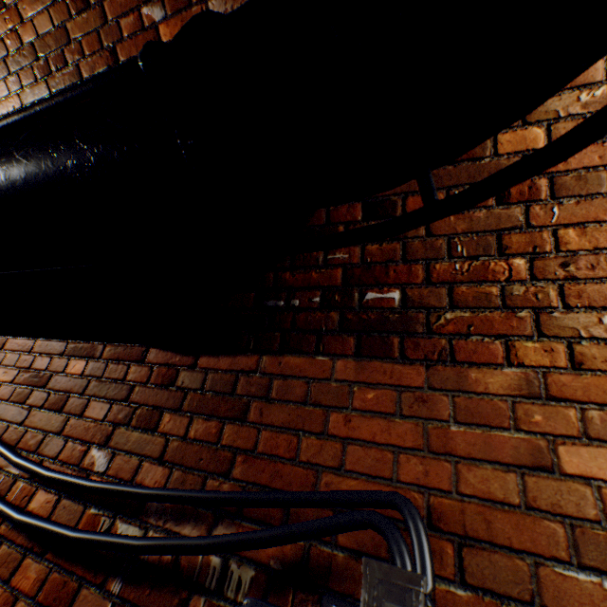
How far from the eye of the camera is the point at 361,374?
107cm

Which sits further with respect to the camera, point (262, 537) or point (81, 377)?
point (81, 377)

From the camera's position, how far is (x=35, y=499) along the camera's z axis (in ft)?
4.05

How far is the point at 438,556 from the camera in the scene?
0.77 metres

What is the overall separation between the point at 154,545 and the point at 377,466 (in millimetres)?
711

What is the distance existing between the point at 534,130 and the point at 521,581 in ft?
4.32

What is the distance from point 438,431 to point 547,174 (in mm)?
923

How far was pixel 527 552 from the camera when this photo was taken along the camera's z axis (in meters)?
0.72

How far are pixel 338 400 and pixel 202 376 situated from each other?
610 millimetres

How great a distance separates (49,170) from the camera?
101 centimetres

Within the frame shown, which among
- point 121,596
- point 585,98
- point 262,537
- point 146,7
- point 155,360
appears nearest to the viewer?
point 262,537

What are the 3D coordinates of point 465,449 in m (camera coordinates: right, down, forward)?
(0.46, 0.42, 0.87)

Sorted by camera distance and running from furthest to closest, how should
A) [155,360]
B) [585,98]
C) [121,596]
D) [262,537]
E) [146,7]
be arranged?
[146,7] → [155,360] → [585,98] → [121,596] → [262,537]

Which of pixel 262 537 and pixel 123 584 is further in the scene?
pixel 123 584

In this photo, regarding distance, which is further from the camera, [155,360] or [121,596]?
[155,360]

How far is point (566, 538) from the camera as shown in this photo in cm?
71

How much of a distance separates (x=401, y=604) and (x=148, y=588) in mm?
768

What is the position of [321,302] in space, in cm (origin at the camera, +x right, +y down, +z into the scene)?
(8, -1, 124)

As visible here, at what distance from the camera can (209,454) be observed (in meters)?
1.12

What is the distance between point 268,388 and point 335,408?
0.90 ft

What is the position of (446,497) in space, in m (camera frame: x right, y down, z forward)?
(0.39, 0.53, 0.83)

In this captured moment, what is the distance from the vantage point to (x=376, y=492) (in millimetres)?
843

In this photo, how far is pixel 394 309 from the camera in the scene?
112 centimetres
